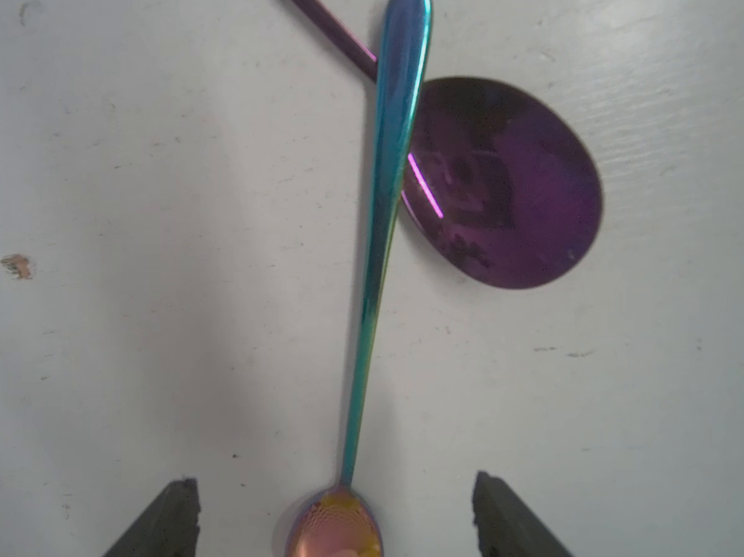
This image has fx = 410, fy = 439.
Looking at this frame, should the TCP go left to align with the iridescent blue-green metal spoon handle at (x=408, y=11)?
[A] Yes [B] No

[B] No

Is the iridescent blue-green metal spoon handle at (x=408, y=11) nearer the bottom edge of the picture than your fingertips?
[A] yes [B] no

[B] no

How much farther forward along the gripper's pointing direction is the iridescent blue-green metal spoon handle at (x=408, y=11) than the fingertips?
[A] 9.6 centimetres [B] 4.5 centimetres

[B] 4.5 centimetres

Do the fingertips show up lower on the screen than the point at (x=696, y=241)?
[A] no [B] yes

[B] yes

